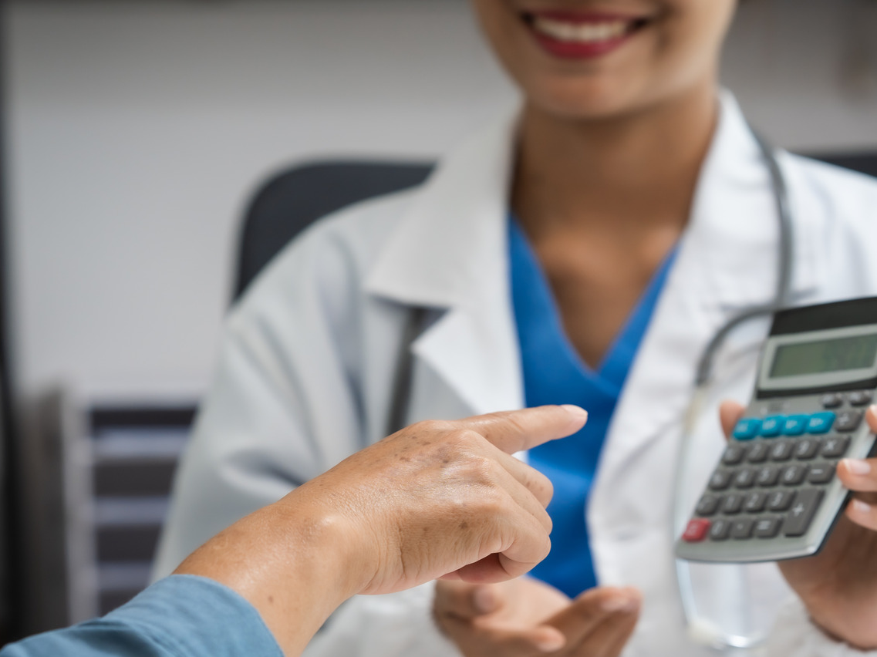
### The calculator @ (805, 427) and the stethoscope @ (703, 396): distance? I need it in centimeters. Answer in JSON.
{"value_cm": 24}

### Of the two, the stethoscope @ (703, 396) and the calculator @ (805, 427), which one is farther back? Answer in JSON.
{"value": "stethoscope"}

